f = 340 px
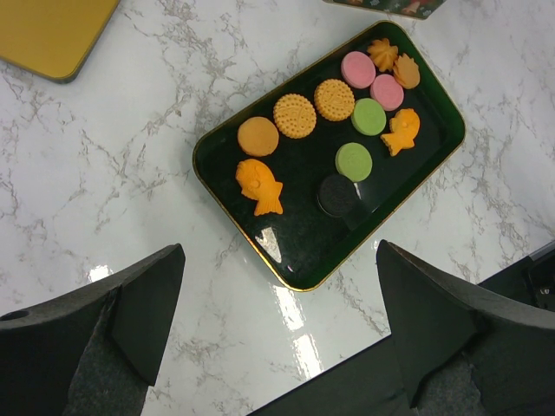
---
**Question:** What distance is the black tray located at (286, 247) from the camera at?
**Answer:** 13.7 inches

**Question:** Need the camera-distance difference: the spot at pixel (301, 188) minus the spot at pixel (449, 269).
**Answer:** -2.3 inches

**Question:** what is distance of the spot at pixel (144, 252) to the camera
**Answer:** 12.1 inches

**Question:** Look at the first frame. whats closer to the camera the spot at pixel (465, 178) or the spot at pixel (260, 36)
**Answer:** the spot at pixel (260, 36)

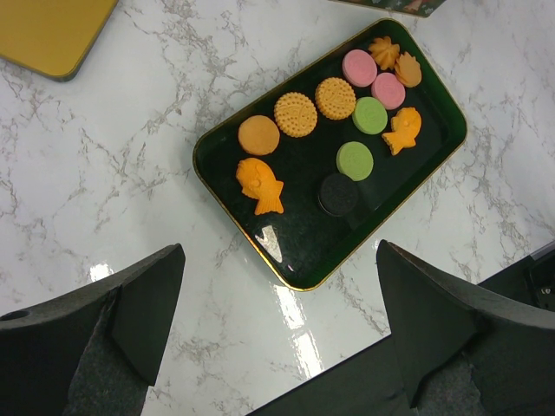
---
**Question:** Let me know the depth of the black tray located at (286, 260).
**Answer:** 13.6 inches

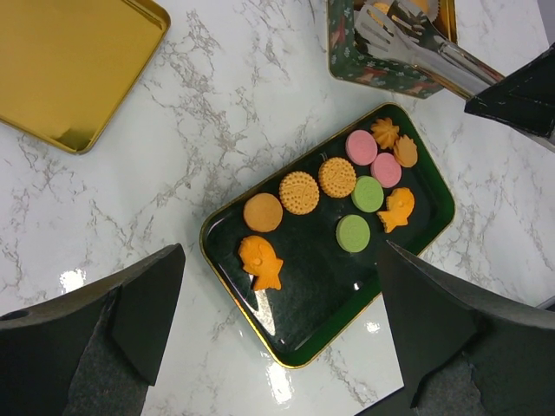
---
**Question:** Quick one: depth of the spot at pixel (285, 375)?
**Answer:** 14.1 inches

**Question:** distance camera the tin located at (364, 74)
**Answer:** 16.4 inches

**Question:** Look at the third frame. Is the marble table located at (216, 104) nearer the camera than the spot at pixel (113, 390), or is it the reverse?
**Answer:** the spot at pixel (113, 390)

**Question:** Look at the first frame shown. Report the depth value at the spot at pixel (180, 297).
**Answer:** 12.3 inches

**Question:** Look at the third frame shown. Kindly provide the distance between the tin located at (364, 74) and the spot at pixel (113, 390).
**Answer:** 16.5 inches

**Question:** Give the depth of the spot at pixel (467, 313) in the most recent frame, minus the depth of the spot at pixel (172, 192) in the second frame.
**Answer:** -9.6 inches

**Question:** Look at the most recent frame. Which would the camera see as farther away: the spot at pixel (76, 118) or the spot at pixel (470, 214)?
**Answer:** the spot at pixel (470, 214)

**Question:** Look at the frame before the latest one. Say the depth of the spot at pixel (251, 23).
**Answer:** 14.5 inches

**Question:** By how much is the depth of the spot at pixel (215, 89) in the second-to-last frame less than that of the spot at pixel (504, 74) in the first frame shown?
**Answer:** 6.0 inches

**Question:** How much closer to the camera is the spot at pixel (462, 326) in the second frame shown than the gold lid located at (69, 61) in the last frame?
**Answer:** 9.1 inches

